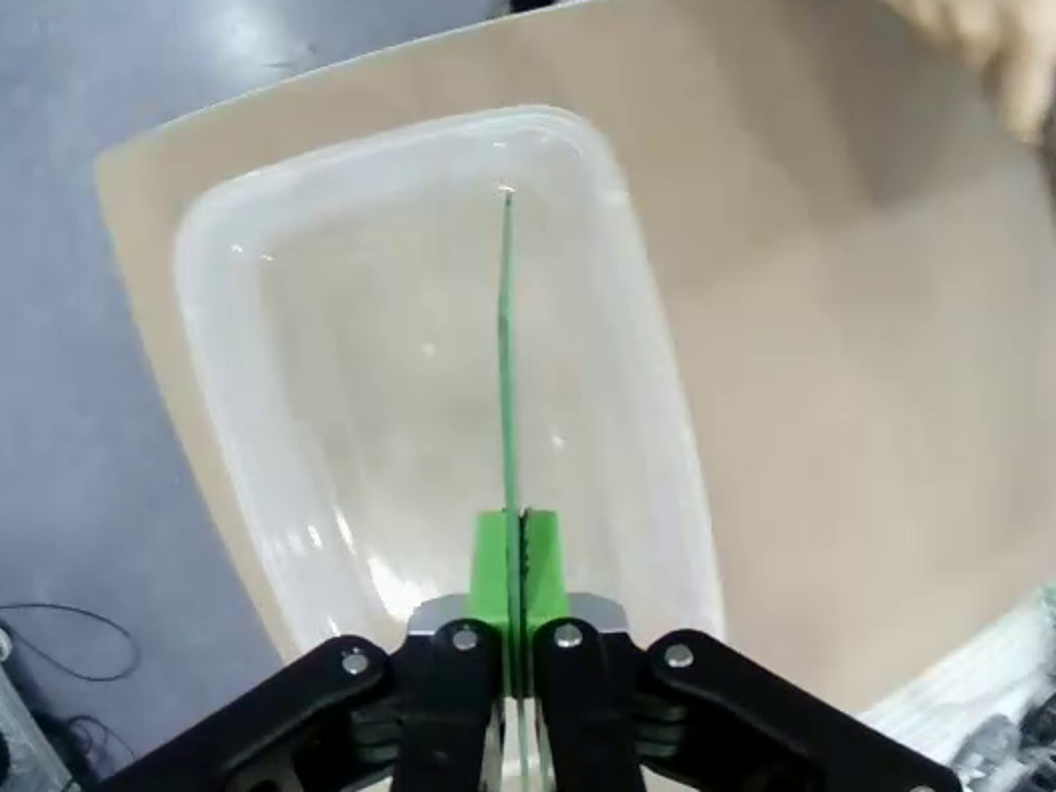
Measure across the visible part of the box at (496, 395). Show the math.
True size ≈ 21.5 cm
Opposite edges: (221, 453), (675, 359)
Size in pixels = √((675 − 221)² + (453 − 359)²) = 464 px
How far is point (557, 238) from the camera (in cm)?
42.5
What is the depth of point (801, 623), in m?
0.49
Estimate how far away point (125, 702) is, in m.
1.23
